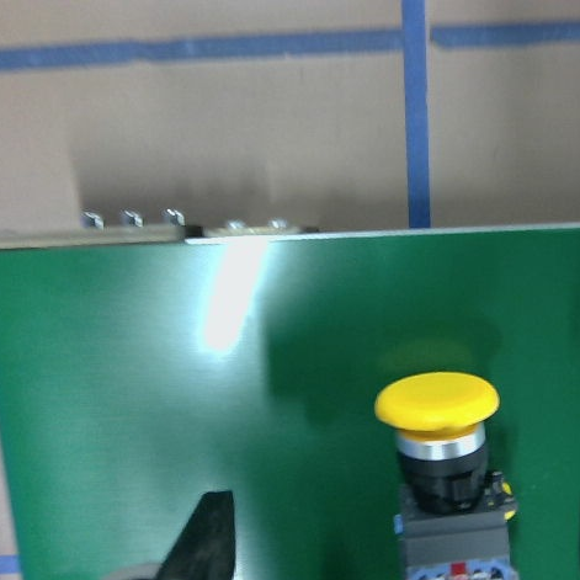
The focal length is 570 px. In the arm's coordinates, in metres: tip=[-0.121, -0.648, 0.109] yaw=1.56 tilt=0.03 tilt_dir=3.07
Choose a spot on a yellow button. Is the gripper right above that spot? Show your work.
Yellow button: pixel (441, 403)
Going straight down, the gripper lands at: (408, 473)
Gap right in the image ≈ 0.011 m
Gap up in the image ≈ 0.022 m
Image right, in the arm's axes = (cos(yaw), sin(yaw)) = (cos(1.56), sin(1.56)) = (0.011, 1.000)
Image up, in the arm's axes = (-sin(yaw), cos(yaw)) = (-1.000, 0.011)
Move = gap right × image right + gap up × image up = 0.011 × (0.011, 1.000) + 0.022 × (-1.000, 0.011) = (-0.022, 0.011) m
New position = tip + move = (-0.121, -0.648) + (-0.022, 0.011) = (-0.143, -0.637) m
Distance to move = √((-0.022)² + 0.011²) = 0.025 m
Lined up (within 0.02 m)? 0.025 ≥ 0.02, so no
